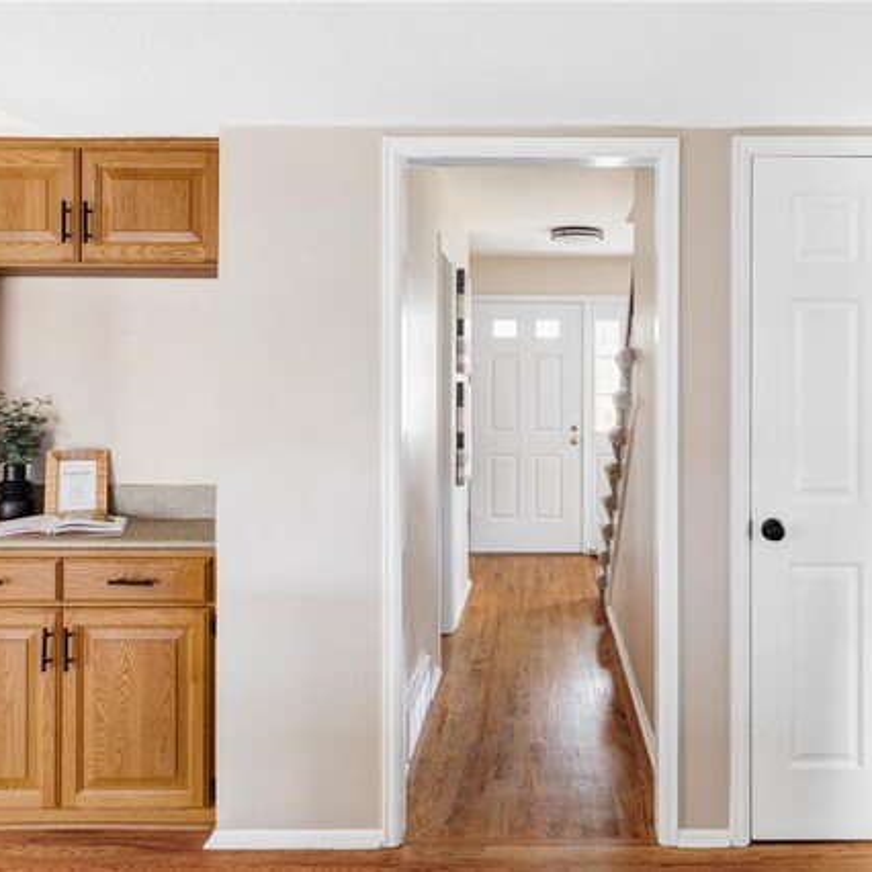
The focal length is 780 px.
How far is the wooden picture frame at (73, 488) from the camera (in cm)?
278.9
